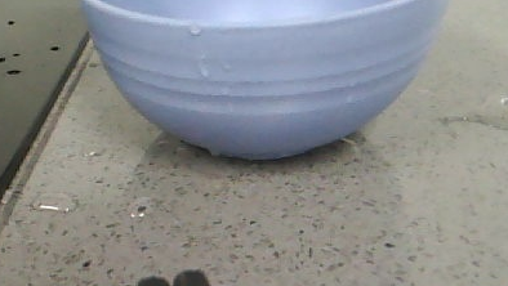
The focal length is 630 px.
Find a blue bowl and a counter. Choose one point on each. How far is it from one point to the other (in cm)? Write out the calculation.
Blue bowl: pixel (273, 35), depth ≈ 19.0 cm
Counter: pixel (377, 280), depth ≈ 19.7 cm
Difference across the image ≈ 8.2 cm
Depth difference = 19.7 - 19.0 = 0.7 cm
Distance = √(difference across the image² + depth difference²) = √(8.2² + 0.7²) = 8.2 cm
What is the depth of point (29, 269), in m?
0.21
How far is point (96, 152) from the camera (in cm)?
27.8
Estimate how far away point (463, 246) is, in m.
0.21
